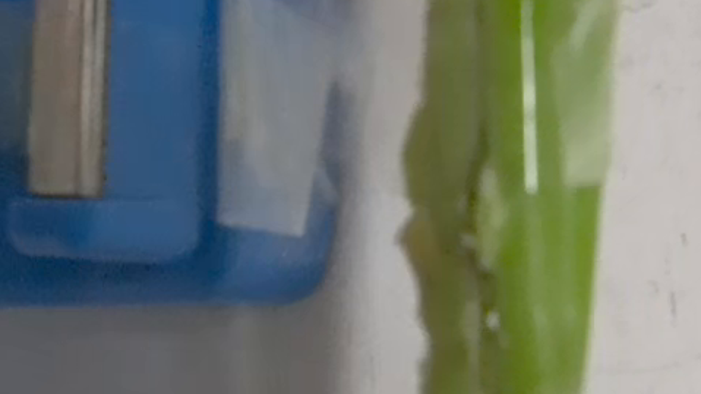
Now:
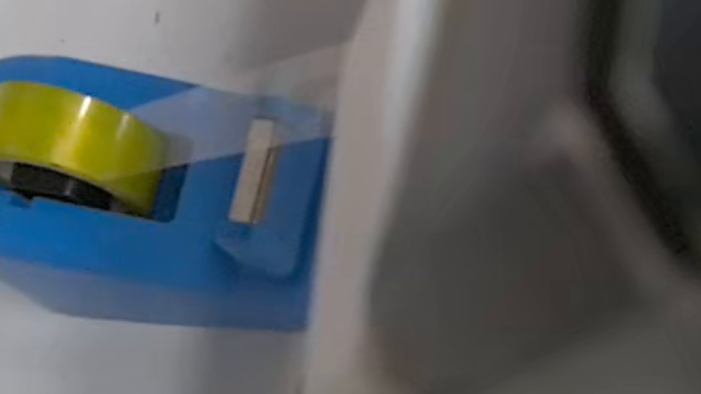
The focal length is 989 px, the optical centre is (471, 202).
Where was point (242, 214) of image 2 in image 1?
[55, 178]
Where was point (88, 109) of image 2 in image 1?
out of view
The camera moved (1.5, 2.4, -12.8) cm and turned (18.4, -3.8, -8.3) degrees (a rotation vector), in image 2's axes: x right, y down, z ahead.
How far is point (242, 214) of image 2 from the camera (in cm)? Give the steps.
In image 1: (55, 178)
Lens distortion: small
Without the rotation = (55, 178) rotated by (-18.4, 3.8, 8.3) degrees = (102, 443)
Parallax in y = 443 - 214 = 229 px
Pixels from centre = 443 - 202 = 241 px
Depth = (focal length · move down - pixels from centre · move ahead) / parallax = (989 · 2.4 - 241 · (-12.8)) / 229 = (2373.6 - (-3084.8)) / 229 = 5458.4 / 229 = 23.8 cm
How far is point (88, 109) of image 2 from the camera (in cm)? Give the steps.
In image 1: out of view, so can't triangulate
Estimated depth ≈ 24.4 cm
